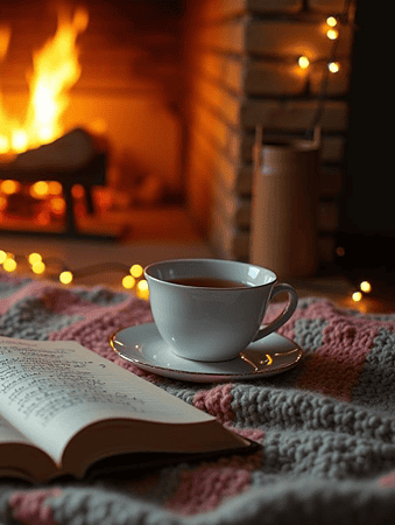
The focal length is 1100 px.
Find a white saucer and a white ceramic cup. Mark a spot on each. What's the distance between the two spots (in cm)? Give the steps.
White saucer: pixel (205, 372), depth: about 81.8 cm
White ceramic cup: pixel (213, 307), depth: about 82.4 cm
Gap across the image: about 4.9 cm
Depth gap = 82.4 - 81.8 = 0.6 cm
Distance = sqrt(gap across the image^2 + depth gap^2) = sqrt(4.9^2 + 0.6^2) = 4.9 cm
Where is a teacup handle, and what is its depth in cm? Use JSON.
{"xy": [283, 313], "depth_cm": 88.2}
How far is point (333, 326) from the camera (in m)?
0.909
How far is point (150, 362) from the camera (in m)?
0.839
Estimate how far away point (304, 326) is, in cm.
93.2
